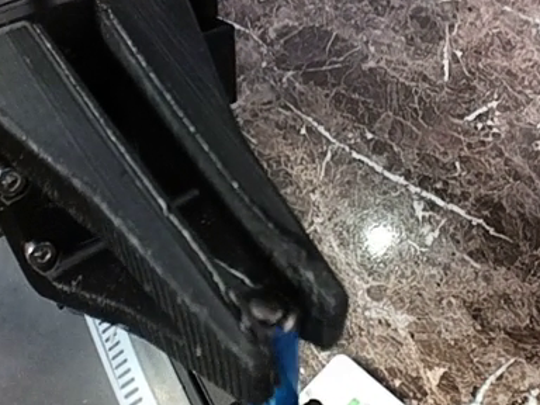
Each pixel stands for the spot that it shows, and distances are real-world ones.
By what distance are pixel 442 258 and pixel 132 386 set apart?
0.302 m

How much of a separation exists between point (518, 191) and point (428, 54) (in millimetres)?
191

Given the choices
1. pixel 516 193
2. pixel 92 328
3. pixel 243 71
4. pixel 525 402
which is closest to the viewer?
pixel 525 402

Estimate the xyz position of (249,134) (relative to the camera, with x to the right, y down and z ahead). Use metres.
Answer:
(-0.022, -0.074, 0.522)

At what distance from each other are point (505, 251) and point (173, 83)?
0.354 meters

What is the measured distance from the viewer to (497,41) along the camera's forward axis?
461mm

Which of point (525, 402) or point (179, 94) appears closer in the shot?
point (179, 94)

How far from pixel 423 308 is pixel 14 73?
35.4 cm

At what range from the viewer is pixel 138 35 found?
8.8 centimetres

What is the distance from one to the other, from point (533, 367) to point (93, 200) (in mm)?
353

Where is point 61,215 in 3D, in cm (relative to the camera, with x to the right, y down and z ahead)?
(-4.5, 0.3, 9.8)

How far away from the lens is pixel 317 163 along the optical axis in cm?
47.0

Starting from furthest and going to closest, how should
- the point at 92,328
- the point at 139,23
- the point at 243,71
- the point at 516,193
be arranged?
the point at 243,71
the point at 92,328
the point at 516,193
the point at 139,23

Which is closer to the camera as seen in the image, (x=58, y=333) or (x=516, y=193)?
(x=516, y=193)

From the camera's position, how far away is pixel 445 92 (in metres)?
0.455

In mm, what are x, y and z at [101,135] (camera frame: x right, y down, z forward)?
(-27, -10, 73)

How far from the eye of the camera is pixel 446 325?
0.353 metres

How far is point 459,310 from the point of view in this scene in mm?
355

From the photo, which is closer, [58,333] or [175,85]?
[175,85]

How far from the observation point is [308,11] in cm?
58.9

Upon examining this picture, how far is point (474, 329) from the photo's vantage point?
1.126ft

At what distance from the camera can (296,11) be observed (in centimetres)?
59.8

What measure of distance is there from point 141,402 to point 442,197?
329 millimetres
